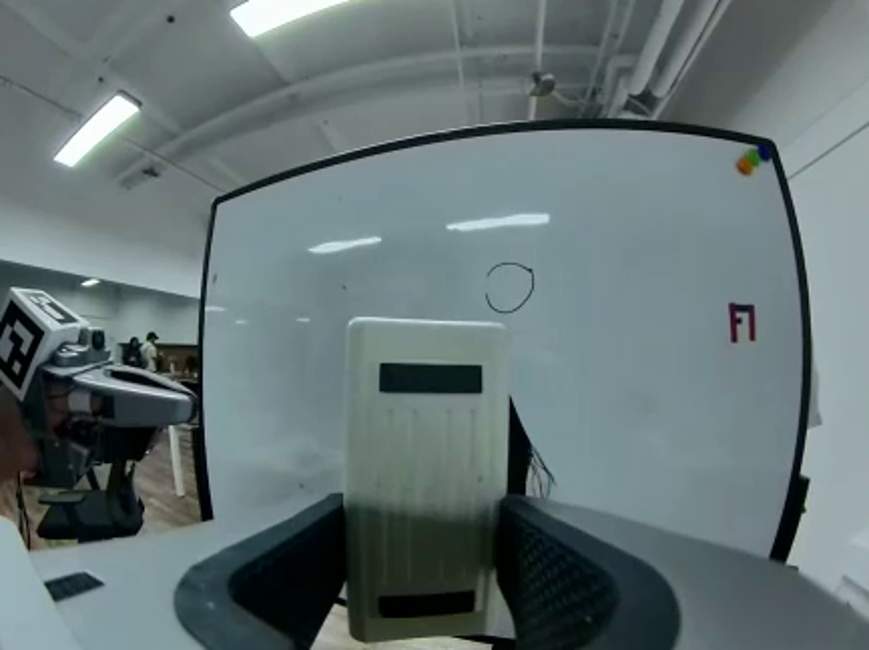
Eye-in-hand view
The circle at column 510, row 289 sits 44 centimeters from the camera.
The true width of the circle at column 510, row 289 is 8 centimeters.
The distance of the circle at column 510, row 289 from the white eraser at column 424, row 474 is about 40 centimeters.
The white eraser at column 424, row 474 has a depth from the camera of 9 centimeters.
